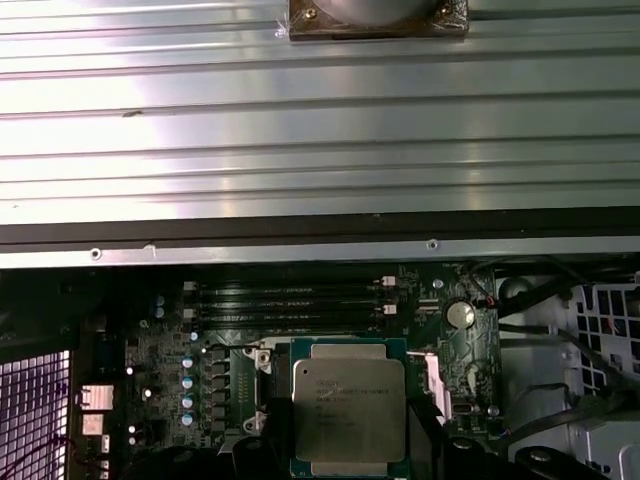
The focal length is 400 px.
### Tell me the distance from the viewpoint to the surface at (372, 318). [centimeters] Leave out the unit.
29.9

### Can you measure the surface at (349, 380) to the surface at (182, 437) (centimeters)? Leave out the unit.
21.3

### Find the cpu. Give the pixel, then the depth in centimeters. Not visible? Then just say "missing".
(348, 408), 14.3cm

